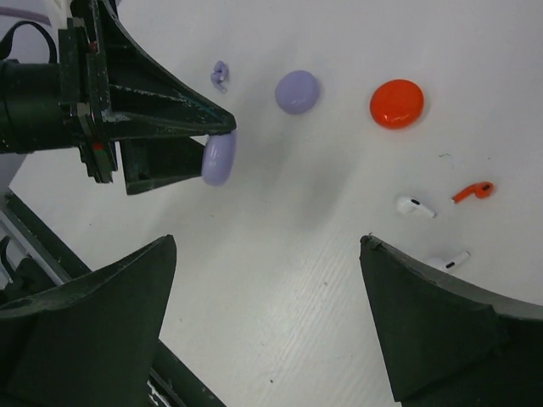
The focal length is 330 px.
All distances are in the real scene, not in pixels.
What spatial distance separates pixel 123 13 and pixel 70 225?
37.4 cm

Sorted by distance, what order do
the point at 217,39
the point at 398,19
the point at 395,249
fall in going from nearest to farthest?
the point at 395,249 < the point at 398,19 < the point at 217,39

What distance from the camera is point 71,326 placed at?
0.070 meters

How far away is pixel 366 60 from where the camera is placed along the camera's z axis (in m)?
0.354

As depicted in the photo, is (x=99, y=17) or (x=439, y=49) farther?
(x=439, y=49)

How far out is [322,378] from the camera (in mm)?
289

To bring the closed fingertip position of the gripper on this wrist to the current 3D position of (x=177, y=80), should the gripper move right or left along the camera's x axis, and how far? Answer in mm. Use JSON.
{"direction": "left", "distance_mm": 60}

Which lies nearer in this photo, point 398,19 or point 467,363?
point 467,363

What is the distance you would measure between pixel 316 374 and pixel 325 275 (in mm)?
86

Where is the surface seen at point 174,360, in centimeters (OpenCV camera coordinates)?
(-10.5, 16.9, 35.5)

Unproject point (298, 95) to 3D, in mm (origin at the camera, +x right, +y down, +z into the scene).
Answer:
(29, -118, 356)

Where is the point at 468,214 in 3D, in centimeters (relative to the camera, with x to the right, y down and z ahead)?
(16.6, 0.8, 27.7)

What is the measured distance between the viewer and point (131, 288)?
99 millimetres

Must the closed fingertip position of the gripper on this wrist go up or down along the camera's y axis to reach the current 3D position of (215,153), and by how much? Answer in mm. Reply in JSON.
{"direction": "up", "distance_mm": 51}

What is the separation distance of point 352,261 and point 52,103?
25.9cm

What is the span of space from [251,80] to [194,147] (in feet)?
0.623

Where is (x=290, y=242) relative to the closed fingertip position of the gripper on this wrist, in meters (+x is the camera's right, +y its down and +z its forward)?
(0.021, 0.021, 0.185)

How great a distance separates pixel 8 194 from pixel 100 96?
57.2 centimetres

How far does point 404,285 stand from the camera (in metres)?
0.099

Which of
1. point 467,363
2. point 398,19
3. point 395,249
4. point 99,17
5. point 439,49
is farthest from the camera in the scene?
point 398,19

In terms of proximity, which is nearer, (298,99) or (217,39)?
(298,99)

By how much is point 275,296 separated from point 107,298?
0.253 m

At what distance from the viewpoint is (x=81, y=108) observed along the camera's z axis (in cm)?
18.2

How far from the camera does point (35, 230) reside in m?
0.514

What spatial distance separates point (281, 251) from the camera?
1.101 ft

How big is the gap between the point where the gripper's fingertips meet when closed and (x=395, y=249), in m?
0.055

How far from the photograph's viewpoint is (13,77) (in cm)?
19.4
